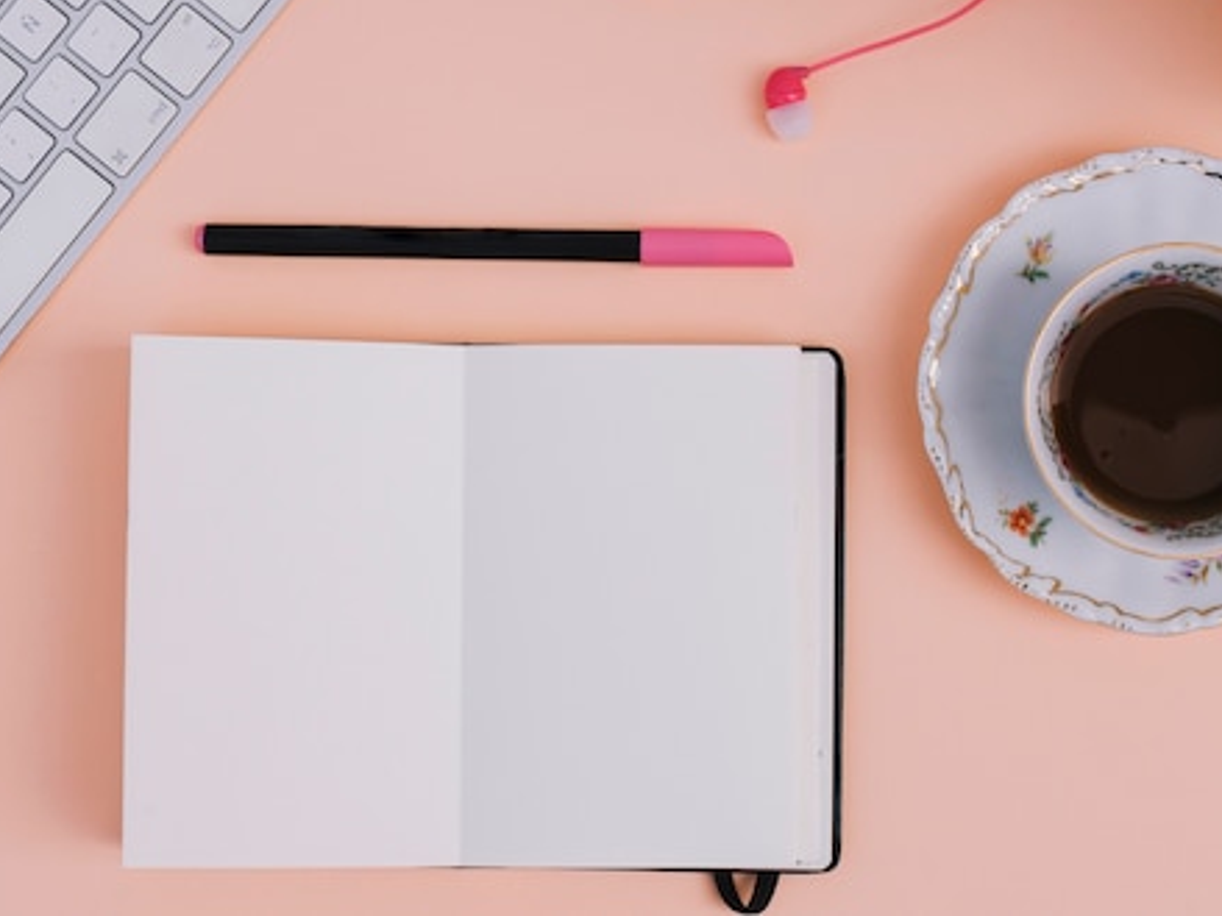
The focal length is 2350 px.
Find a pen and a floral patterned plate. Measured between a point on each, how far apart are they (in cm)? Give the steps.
Pen: pixel (510, 240), depth ≈ 64.2 cm
Floral patterned plate: pixel (1025, 299), depth ≈ 63.1 cm
Offset across the image ≈ 14.0 cm
Depth offset = 64.2 - 63.1 = 1.1 cm
Total distance = √(offset across the image² + depth offset²) = √(14.0² + 1.1²) = 14.0 cm
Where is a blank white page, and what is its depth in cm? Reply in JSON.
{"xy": [293, 605], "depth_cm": 63.4}
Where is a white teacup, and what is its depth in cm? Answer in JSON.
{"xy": [1181, 402], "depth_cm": 63.0}
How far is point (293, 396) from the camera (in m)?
0.632
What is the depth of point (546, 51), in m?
0.650
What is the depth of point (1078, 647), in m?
0.642
